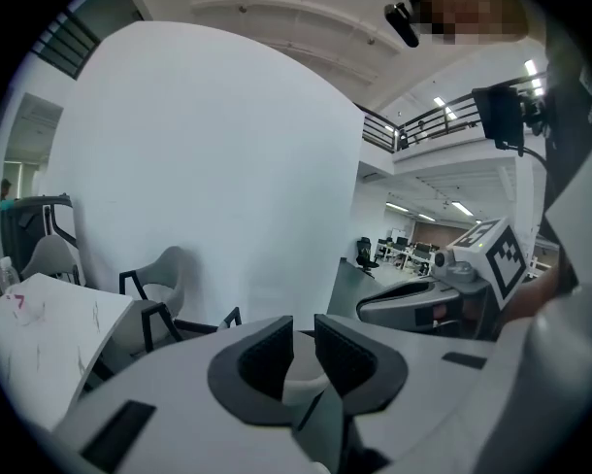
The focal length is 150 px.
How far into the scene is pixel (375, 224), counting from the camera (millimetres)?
3747 mm
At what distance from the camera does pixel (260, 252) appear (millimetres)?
970 mm
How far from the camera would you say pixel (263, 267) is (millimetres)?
994 mm
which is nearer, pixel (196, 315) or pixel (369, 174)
Pixel (196, 315)
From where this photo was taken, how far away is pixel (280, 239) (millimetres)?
977 mm
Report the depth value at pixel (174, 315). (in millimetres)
541 mm
